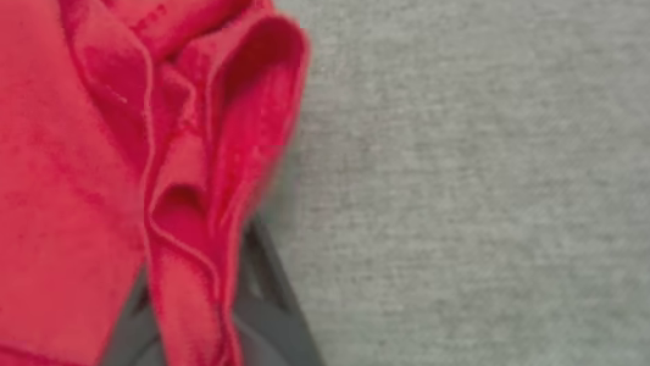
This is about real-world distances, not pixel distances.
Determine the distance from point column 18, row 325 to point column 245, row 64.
Approximately 5.7 centimetres
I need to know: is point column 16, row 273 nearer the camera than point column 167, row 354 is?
No
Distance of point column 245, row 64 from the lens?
Approximately 10.0 centimetres
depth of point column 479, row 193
Approximately 10.6 centimetres
